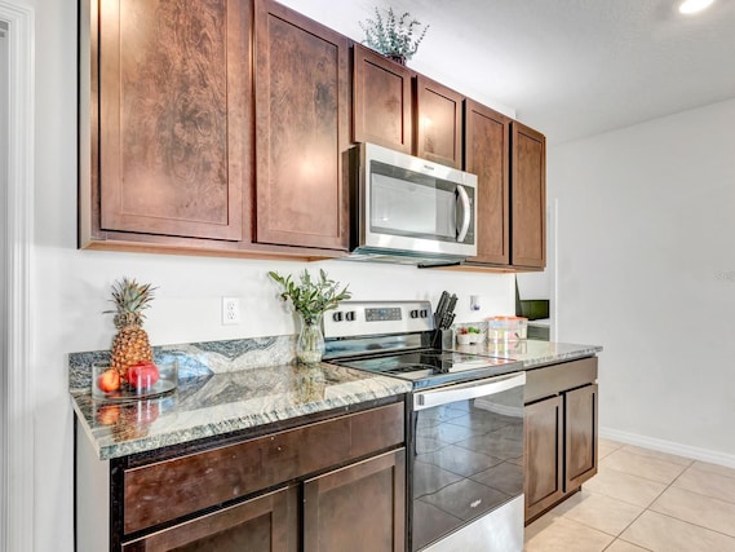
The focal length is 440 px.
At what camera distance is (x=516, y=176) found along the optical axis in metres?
2.74

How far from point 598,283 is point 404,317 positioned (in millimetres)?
2420

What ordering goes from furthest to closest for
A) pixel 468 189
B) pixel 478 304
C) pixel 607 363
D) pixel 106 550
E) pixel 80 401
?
pixel 607 363 → pixel 478 304 → pixel 468 189 → pixel 80 401 → pixel 106 550

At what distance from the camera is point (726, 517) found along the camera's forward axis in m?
2.54

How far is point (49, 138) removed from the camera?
140 cm

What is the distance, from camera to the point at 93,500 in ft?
3.72

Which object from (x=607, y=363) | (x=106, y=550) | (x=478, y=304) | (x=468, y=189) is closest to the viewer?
(x=106, y=550)

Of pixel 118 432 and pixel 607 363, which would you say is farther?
pixel 607 363

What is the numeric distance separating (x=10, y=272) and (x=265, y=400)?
888mm

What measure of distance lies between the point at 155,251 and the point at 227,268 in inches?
11.9

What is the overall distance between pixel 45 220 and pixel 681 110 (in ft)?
13.7

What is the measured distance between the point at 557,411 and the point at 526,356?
37 centimetres

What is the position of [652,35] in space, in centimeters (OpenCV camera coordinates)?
(154, -130, 245)

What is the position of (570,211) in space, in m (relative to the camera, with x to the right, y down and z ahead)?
(1.88, -0.60, 4.19)

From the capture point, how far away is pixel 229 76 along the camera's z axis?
1.49 metres

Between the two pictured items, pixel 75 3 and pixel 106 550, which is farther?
pixel 75 3

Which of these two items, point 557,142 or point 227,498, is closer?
point 227,498

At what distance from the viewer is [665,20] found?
2296 millimetres

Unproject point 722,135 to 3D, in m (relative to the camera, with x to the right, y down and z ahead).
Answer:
(2.59, -1.03, 3.32)

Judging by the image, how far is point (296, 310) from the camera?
197 centimetres

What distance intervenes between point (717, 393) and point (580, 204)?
181cm

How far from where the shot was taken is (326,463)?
4.35 ft

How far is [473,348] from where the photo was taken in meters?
2.59
